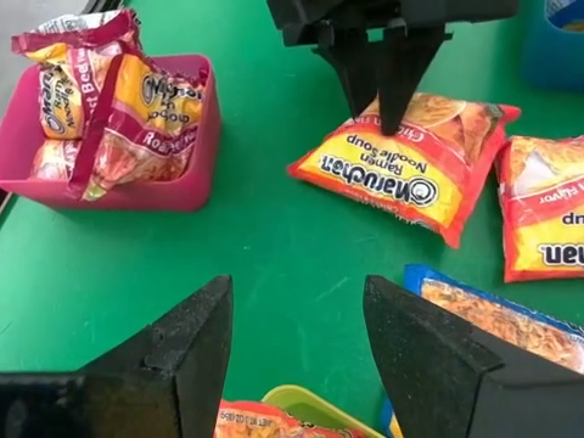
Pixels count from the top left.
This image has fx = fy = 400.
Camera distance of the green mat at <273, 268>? The green mat at <273, 268> has a depth from the camera of 0.318 m.
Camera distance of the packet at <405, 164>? The packet at <405, 164> has a depth from the camera of 0.306 m.
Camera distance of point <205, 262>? Point <205, 262> has a depth from the camera of 0.325 m.
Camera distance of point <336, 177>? Point <336, 177> has a depth from the camera of 0.318 m.
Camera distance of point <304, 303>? Point <304, 303> has a depth from the camera of 0.304 m.
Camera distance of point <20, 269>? Point <20, 269> has a depth from the camera of 0.337 m.
